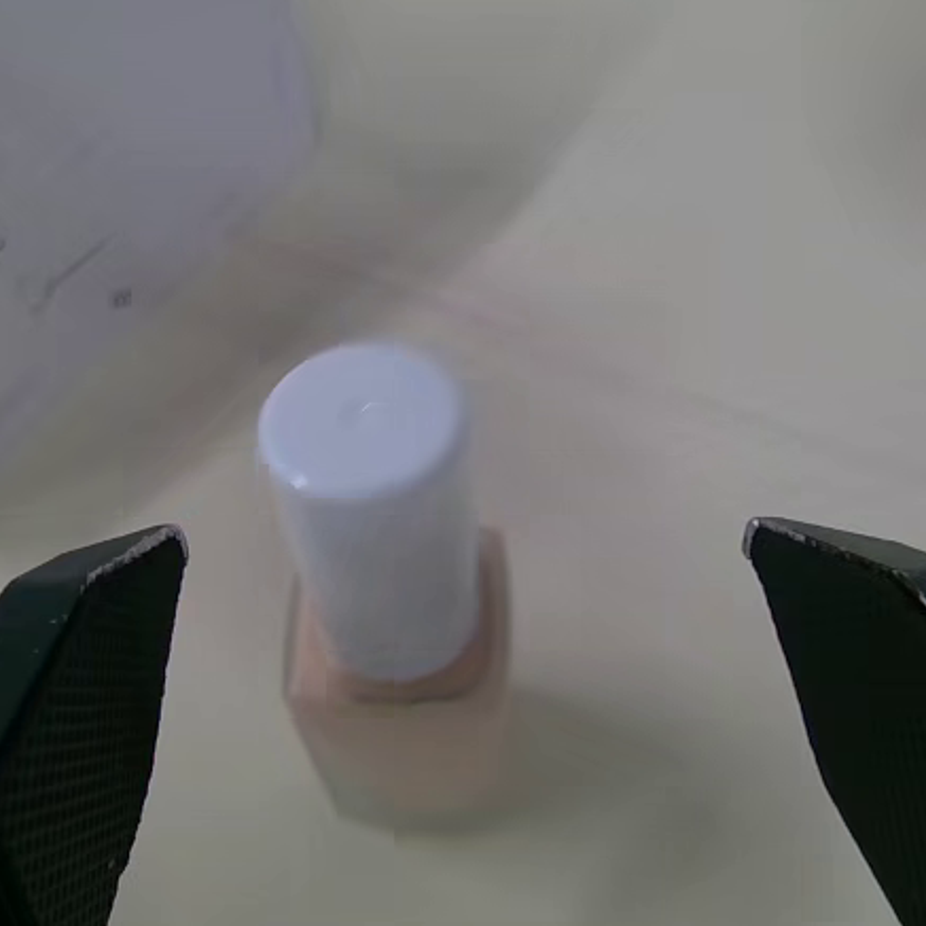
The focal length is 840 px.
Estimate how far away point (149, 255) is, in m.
0.252
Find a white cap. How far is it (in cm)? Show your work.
Pixel: (363, 433)
Edge pixels: (282, 520), (470, 504)
Size in the image = sqrt((470 - 282)**2 + (520 - 504)**2) = 189 px
True size ~ 2.2 cm
Distance from the camera = focal length * true size / size in the image = 840 * 2.2 / 189 = 9.8 cm
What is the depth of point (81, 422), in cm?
23.5
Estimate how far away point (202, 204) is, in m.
0.265
